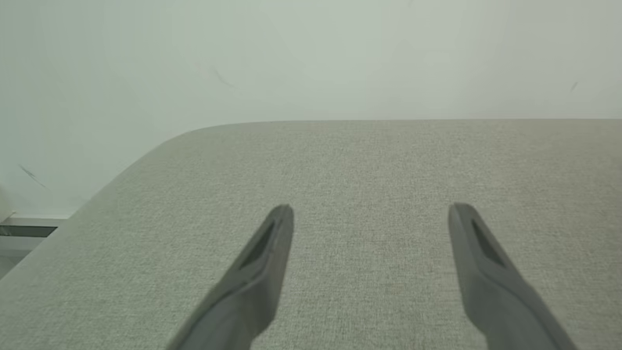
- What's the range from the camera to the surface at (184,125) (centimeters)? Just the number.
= 73.4
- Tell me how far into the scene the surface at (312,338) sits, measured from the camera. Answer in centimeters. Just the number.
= 21.5
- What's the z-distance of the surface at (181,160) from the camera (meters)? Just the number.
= 0.457
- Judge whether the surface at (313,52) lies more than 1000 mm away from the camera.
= no
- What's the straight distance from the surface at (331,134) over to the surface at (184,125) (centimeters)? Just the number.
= 38.1
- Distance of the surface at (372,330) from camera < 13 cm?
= no
